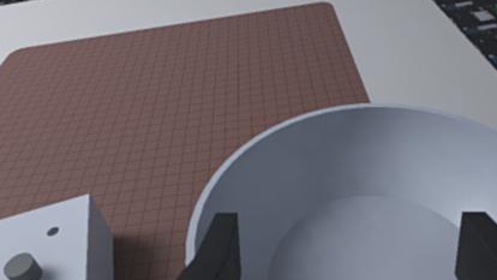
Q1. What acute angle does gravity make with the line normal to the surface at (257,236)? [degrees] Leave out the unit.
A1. 46

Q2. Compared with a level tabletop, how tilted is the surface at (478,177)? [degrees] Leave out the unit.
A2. 58

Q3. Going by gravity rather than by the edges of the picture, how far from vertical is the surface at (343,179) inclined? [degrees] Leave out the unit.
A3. 45

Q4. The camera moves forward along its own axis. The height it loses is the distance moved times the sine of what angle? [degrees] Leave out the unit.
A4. 39

